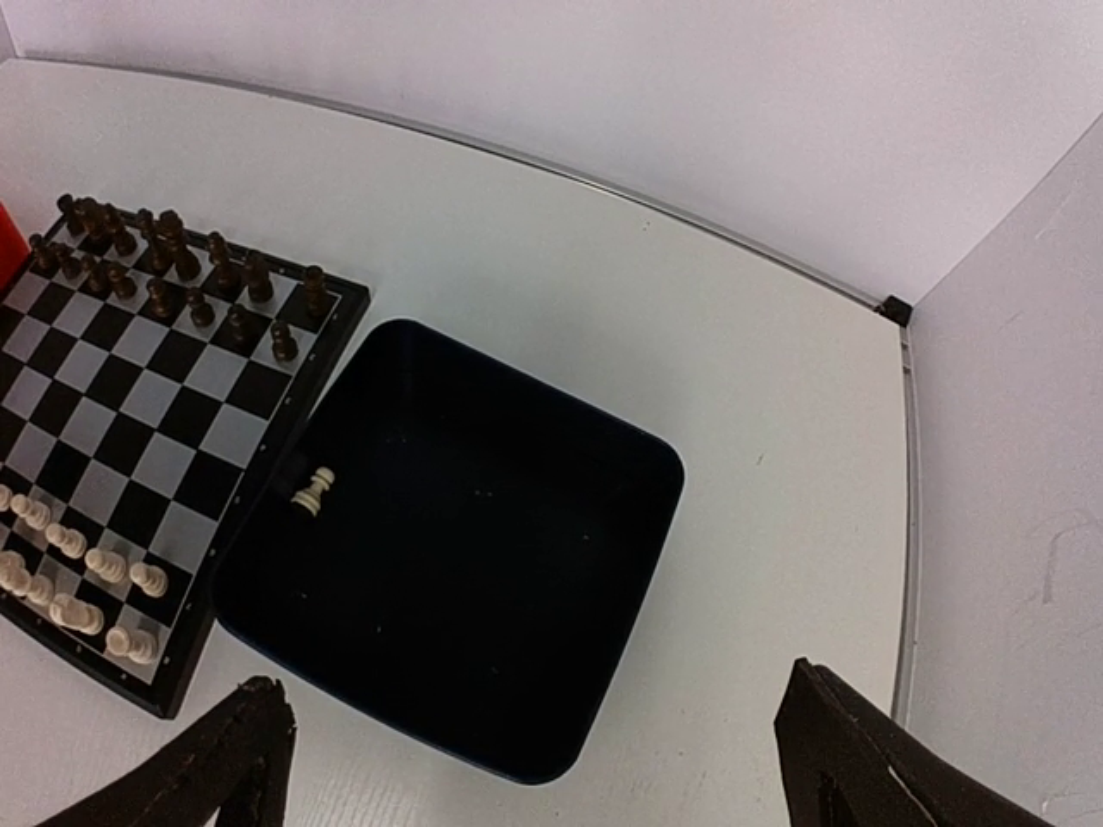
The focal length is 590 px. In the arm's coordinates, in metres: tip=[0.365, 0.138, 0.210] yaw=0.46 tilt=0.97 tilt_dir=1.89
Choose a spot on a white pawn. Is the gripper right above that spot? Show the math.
White pawn: at (135, 645)
Where the gripper would land: (459, 710)
Offset right in the picture ≈ -0.166 m
Offset up in the picture ≈ 0.014 m
Picture right, in the arm's axes = (cos(yaw), sin(yaw)) = (cos(0.46), sin(0.46)) = (0.896, 0.444)
Picture up, in the arm's axes = (-sin(yaw), cos(yaw)) = (-0.444, 0.896)
Move = offset right × picture right + offset up × picture up = -0.166 × (0.896, 0.444) + 0.014 × (-0.444, 0.896) = (-0.155, -0.061) m
Target = tip + move = (0.365, 0.138) + (-0.155, -0.061) = (0.210, 0.077) m
Distance to move = √((-0.155)² + (-0.061)²) = 0.167 m
Lined up (within 0.02 m)? 0.167 ≥ 0.02, so no
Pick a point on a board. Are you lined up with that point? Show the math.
Board: at (147, 426)
Where the gripper would land: (459, 710)
Offset right in the picture ≈ -0.191 m
Offset up in the picture ≈ 0.138 m
Picture right, in the arm's axes = (cos(yaw), sin(yaw)) = (cos(0.46), sin(0.46)) = (0.896, 0.444)
Picture up, in the arm's axes = (-sin(yaw), cos(yaw)) = (-0.444, 0.896)
Move = offset right × picture right + offset up × picture up = -0.191 × (0.896, 0.444) + 0.138 × (-0.444, 0.896) = (-0.232, 0.039) m
Target = tip + move = (0.365, 0.138) + (-0.232, 0.039) = (0.133, 0.177) m
Distance to move = √((-0.232)² + 0.039²) = 0.235 m
Lined up (within 0.02 m)? 0.235 ≥ 0.02, so no
